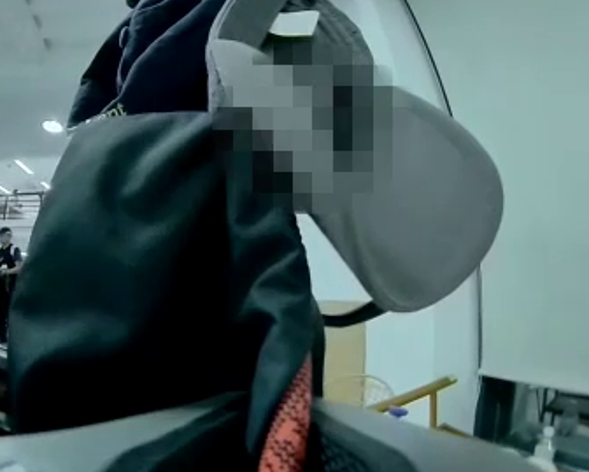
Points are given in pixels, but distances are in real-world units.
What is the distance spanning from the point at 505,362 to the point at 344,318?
0.833 m

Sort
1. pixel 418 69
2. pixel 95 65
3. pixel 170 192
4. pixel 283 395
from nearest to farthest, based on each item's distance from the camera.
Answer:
pixel 283 395 < pixel 170 192 < pixel 95 65 < pixel 418 69

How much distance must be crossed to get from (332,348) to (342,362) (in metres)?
0.100

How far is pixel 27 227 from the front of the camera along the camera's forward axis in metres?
3.564

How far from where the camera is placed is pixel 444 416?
0.655 meters

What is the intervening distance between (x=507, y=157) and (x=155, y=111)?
0.954 meters

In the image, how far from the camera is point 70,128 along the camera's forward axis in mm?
163

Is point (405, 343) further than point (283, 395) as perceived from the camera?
Yes

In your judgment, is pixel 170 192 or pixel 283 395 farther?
pixel 170 192

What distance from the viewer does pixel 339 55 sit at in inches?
6.95

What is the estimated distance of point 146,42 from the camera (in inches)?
6.15

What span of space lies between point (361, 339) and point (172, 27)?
1.092 metres

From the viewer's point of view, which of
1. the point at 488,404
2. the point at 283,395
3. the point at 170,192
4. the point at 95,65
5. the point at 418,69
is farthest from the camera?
the point at 418,69

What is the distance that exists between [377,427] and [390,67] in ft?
3.710

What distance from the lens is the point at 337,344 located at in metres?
1.154

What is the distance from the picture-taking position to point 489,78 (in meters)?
0.742

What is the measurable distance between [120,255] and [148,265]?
1.4 cm

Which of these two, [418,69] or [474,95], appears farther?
[418,69]

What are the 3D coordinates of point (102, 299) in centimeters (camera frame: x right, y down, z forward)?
(-7.9, 2.5, 9.1)

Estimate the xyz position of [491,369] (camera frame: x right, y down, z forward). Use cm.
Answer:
(63.9, 40.6, 68.6)

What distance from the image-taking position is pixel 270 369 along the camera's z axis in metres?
0.084

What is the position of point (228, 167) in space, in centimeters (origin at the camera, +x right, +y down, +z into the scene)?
(-2.8, -3.0, 11.2)

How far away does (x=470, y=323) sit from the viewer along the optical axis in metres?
0.744
